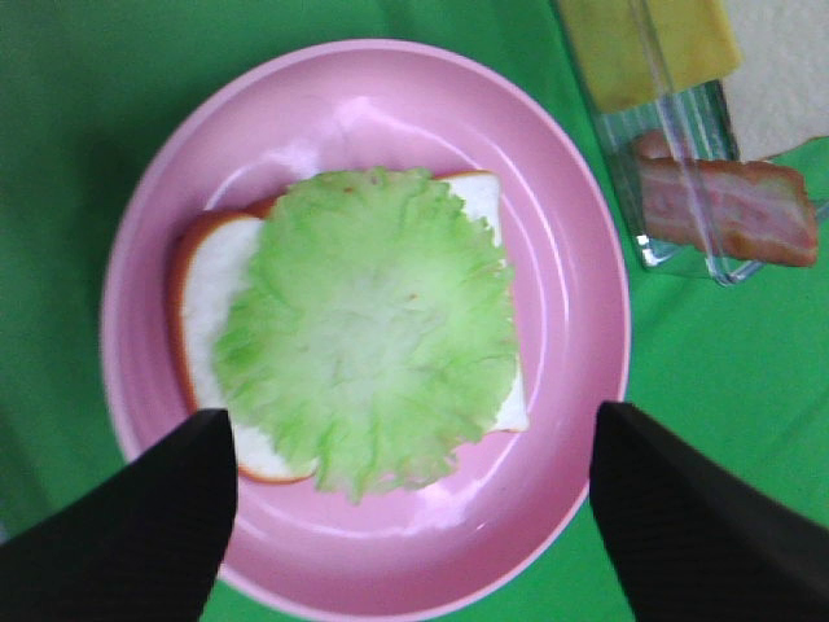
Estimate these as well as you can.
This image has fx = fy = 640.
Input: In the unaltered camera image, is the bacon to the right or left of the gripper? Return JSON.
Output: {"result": "right"}
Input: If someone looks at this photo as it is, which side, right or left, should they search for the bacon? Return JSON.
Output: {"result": "right"}
